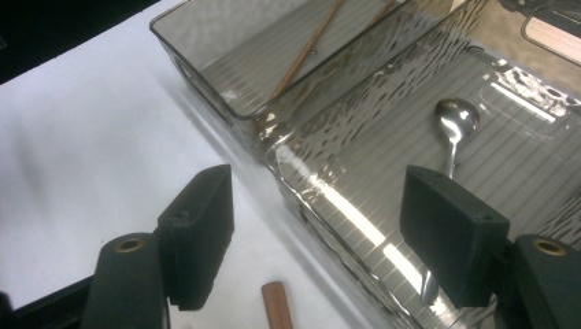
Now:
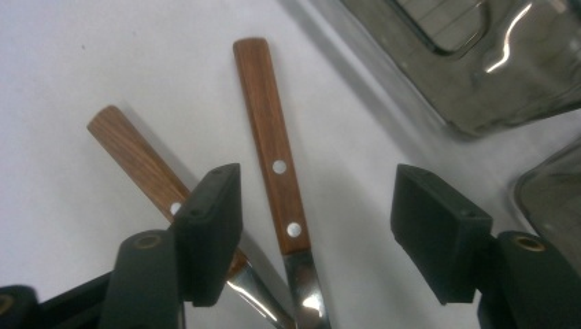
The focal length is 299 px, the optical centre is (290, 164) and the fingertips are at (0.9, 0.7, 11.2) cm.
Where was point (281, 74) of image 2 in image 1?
[293, 304]
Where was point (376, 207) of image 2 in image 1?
out of view
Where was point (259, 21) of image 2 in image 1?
[278, 265]
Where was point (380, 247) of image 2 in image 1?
out of view
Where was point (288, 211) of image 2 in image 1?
out of view
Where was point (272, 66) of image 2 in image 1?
[287, 303]
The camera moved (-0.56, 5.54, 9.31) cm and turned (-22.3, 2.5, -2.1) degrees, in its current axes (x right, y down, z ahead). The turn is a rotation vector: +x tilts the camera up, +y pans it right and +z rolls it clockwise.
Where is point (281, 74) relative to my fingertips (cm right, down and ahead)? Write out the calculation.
Same point in image 1: (293, 304)
Lens distortion: small
Without the rotation = (293, 304) rotated by (22.3, -2.5, 2.1) degrees = (277, 178)
Parallax in y = 178 - 74 = 104 px
Pixels from centre = 178 - 164 = 14 px
Depth = (focal length · move down - pixels from centre · move ahead) / parallax = (299 · 5.54 - 14 · 9.31) / 104 = (1656.46 - 130.34) / 104 = 1526.12 / 104 = 14.7 cm
Right of the camera = (x - centre x) · depth / focal length = (281 - 290) · 14.7 / 299 = -0.4 cm
Down from the camera = (y - centre y) · depth / focal length = (74 - 164) · 14.7 / 299 = -4.4 cm
Offset = (right, down, depth) - fingertips = (-0.4, -4.4, 14.7) - (0.9, 0.7, 11.2) = (-1.3, -5.1, 3.5) cm
Between the fingers? no
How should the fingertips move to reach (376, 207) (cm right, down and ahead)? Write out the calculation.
Same point in image 1: out of view, so can't triangulate
Estimated depth ≈ 13.6 cm
Right of the camera = (x - centre x) · depth / focal length = (376 - 290) · 13.6 / 299 = 3.9 cm
Down from the camera = (y - centre y) · depth / focal length = (207 - 164) · 13.6 / 299 = 2.0 cm
Offset = (right, down, depth) - fingertips = (3.9, 2.0, 13.6) - (0.9, 0.7, 11.2) = (3.0, 1.3, 2.4) cm
Between the fingers? no
